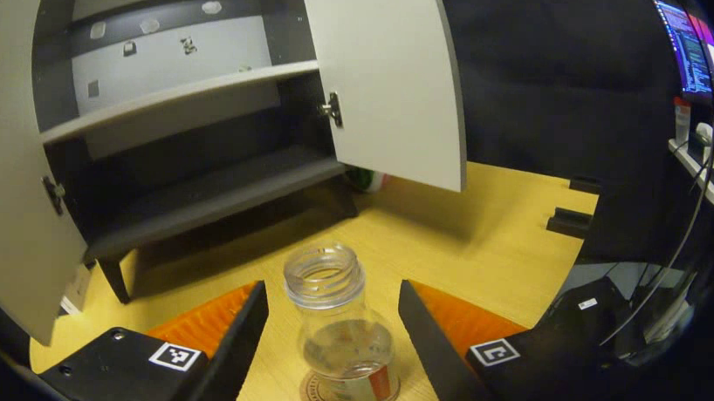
How far off is the spot at 473,280 from whoever took this picture (cm)? Return JSON.
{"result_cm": 34.3}
depth of the spot at 385,188
Give it in cm. Return JSON.
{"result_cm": 63.4}
I want the one farther from the camera, the spot at 462,46 or the spot at 464,198. Return JSON.
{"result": "spot at 462,46"}
